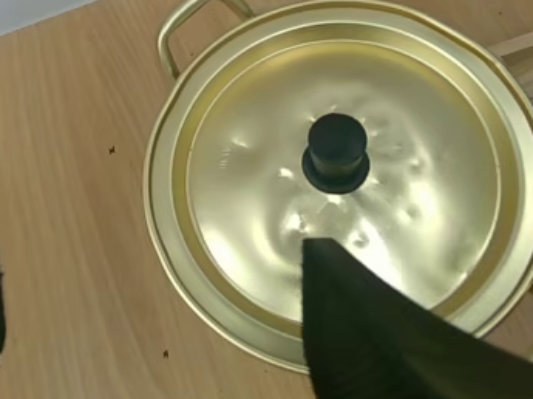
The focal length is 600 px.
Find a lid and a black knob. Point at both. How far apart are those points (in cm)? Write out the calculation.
Lid: pixel (403, 209), depth ≈ 24.1 cm
Black knob: pixel (339, 153), depth ≈ 23.1 cm
Offset in the image plane ≈ 3.7 cm
Depth offset = 24.1 − 23.1 = 1.0 cm
Distance = √(offset in the image plane² + depth offset²) = √(3.7² + 1.0²) = 3.8 cm
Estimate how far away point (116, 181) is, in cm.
35.3
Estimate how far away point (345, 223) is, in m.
0.242
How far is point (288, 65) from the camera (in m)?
0.286
